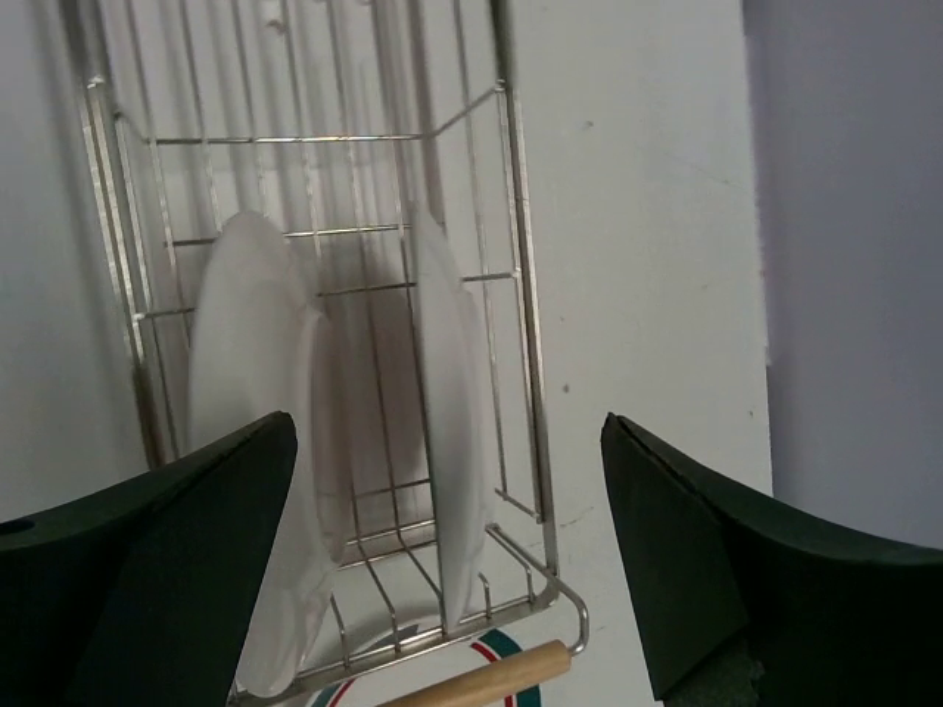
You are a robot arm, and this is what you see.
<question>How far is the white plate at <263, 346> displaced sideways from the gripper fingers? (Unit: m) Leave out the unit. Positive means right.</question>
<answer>-0.065</answer>
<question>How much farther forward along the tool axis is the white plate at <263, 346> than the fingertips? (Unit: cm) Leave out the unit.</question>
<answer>4.5</answer>
